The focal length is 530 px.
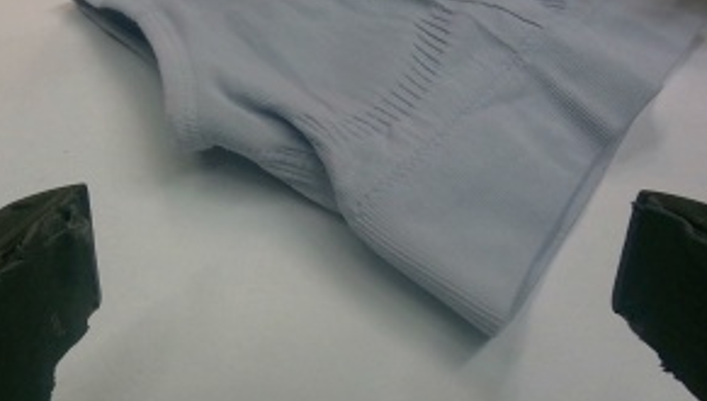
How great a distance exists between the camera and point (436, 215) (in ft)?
0.61

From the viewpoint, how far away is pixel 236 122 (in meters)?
0.20

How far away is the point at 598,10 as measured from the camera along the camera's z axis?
34.0cm

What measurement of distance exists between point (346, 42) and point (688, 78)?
0.21m

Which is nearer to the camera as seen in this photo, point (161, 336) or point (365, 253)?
point (161, 336)

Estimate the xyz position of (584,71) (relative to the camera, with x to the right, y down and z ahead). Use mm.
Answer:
(105, -59, 250)

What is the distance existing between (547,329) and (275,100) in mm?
124

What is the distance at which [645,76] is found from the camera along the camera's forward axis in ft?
0.84

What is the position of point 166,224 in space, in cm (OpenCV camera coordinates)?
(-7.2, 0.9, 19.7)

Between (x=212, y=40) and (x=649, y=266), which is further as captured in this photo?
(x=212, y=40)

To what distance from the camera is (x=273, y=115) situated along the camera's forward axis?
199 mm

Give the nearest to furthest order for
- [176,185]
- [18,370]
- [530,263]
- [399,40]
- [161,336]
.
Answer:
[18,370] < [161,336] < [530,263] < [176,185] < [399,40]

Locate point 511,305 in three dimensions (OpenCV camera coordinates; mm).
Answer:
(49, 33, 172)

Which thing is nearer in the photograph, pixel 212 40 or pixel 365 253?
pixel 365 253

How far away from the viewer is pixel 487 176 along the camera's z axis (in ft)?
0.68

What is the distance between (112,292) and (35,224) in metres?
0.11

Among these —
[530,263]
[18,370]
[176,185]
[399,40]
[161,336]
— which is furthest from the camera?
[399,40]

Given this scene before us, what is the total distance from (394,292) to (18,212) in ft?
0.42

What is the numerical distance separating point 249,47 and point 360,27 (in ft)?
0.18

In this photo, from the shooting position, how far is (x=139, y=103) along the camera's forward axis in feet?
0.82

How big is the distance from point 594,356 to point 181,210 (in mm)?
153

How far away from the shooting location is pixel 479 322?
166 millimetres

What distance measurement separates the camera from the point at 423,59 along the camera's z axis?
235 mm
